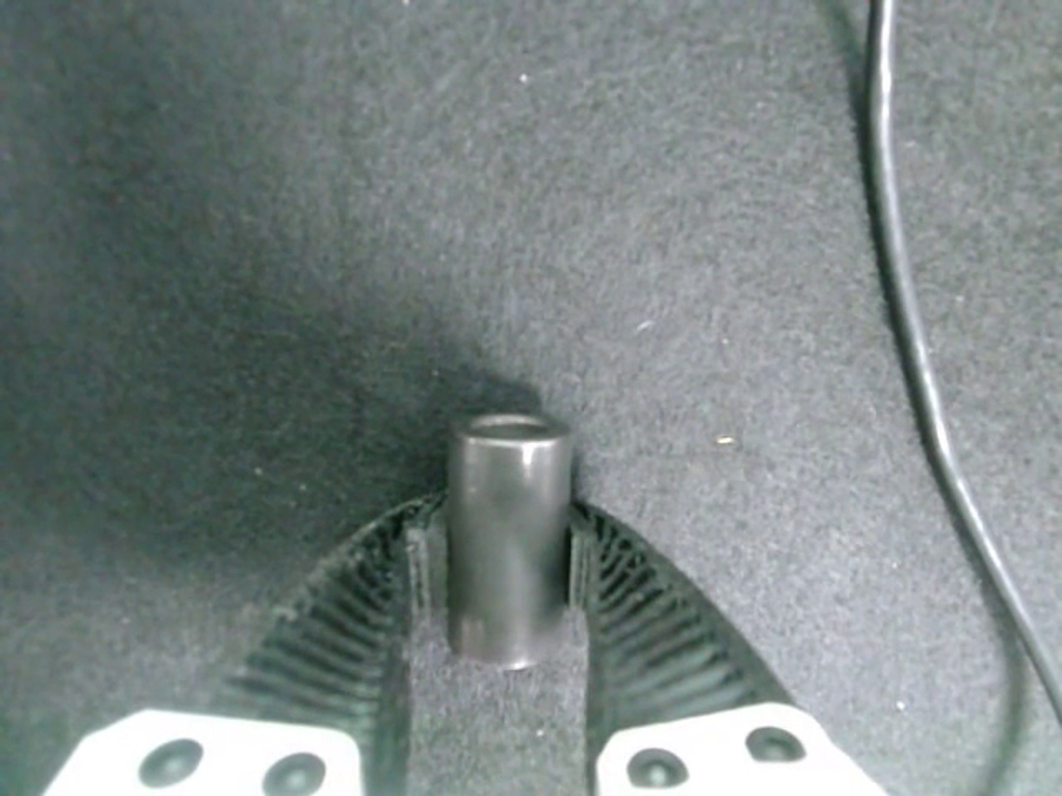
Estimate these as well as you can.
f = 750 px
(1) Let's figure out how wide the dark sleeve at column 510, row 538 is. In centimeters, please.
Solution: The dark sleeve at column 510, row 538: about 1.9 cm.
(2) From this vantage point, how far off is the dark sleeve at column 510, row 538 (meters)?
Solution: Estimated at 0.113 m.
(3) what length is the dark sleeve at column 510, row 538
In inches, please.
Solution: Best guess, 1.6 in.
